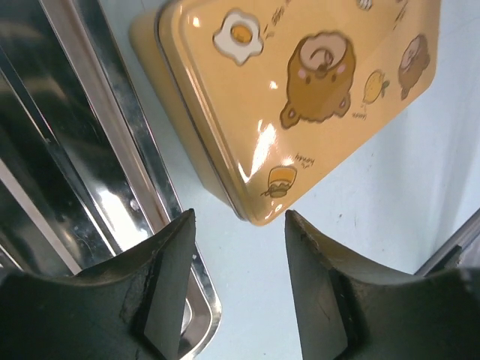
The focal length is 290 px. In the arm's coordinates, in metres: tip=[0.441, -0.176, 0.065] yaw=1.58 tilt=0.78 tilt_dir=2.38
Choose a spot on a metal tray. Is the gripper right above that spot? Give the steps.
Metal tray: pixel (73, 127)
Going straight down, the gripper lands at: (229, 208)
Gap right in the picture ~ -0.063 m
Gap up in the picture ~ 0.045 m
Picture right, in the arm's axes = (cos(yaw), sin(yaw)) = (cos(1.58), sin(1.58)) = (-0.009, 1.000)
Picture up, in the arm's axes = (-sin(yaw), cos(yaw)) = (-1.000, -0.009)
Move = gap right * picture right + gap up * picture up = -0.063 * (-0.009, 1.000) + 0.045 * (-1.000, -0.009) = (-0.044, -0.063) m
Target = tip + move = (0.441, -0.176) + (-0.044, -0.063) = (0.397, -0.239) m
Length of the move = sqrt((-0.044)**2 + (-0.063)**2) = 0.077 m
Lined up (within 0.02 m)? 0.077 >= 0.02, so no
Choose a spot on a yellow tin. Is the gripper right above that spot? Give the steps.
Yellow tin: pixel (274, 88)
Going straight down, the gripper lands at: (229, 208)
Gap right in the picture ~ 0.017 m
Gap up in the picture ~ 0.061 m
Picture right, in the arm's axes = (cos(yaw), sin(yaw)) = (cos(1.58), sin(1.58)) = (-0.009, 1.000)
Picture up, in the arm's axes = (-sin(yaw), cos(yaw)) = (-1.000, -0.009)
Move = gap right * picture right + gap up * picture up = 0.017 * (-0.009, 1.000) + 0.061 * (-1.000, -0.009) = (-0.061, 0.016) m
Target = tip + move = (0.441, -0.176) + (-0.061, 0.016) = (0.380, -0.160) m
Length of the move = sqrt((-0.061)**2 + 0.016**2) = 0.063 m
Lined up (within 0.02 m)? 0.063 >= 0.02, so no
